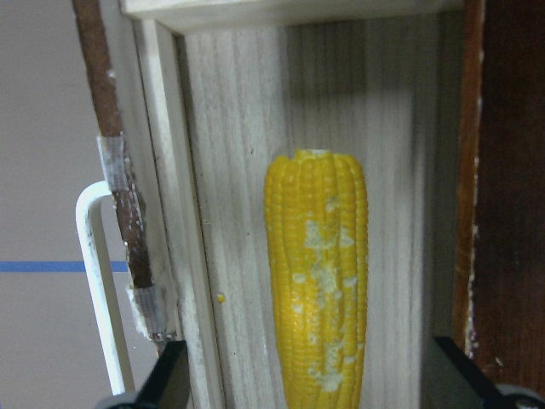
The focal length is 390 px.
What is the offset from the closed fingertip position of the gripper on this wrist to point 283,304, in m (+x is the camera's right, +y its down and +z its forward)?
(-0.008, -0.006, 0.048)

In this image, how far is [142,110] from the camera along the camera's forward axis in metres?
0.165

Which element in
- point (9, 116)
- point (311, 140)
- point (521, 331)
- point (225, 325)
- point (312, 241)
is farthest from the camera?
point (9, 116)

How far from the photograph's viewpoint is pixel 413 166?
0.219 metres

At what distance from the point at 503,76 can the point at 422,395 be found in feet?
0.691

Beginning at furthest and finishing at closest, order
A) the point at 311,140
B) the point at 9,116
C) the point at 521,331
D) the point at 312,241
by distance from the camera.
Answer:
the point at 9,116
the point at 311,140
the point at 312,241
the point at 521,331

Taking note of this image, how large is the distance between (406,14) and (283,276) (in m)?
0.146

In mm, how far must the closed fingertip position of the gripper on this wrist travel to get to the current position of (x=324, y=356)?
52

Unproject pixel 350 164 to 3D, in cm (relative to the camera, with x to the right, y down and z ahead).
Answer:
(3.7, -2.0, 19.3)

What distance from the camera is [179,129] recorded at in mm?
191

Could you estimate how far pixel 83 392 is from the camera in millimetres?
375

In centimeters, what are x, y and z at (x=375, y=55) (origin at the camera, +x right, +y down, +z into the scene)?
(5.2, -7.8, 20.5)

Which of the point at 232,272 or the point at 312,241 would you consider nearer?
the point at 312,241

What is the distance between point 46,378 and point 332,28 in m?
0.390

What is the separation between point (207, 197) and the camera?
22.0cm

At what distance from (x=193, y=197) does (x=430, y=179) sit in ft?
0.428

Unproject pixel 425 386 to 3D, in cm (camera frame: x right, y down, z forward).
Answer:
(9.7, 11.6, 25.4)

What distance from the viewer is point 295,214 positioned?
0.191m

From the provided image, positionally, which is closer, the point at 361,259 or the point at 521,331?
the point at 521,331

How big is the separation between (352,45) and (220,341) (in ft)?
0.609

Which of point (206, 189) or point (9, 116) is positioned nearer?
point (206, 189)

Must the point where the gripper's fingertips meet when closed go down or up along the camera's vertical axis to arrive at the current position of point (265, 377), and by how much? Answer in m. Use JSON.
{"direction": "down", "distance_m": 0.053}

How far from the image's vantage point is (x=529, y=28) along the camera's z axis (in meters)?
0.126

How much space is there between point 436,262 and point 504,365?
0.085 metres

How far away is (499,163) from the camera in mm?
135

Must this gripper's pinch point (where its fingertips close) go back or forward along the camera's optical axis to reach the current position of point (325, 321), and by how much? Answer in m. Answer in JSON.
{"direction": "forward", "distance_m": 0.041}

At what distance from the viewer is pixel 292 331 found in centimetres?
20.8
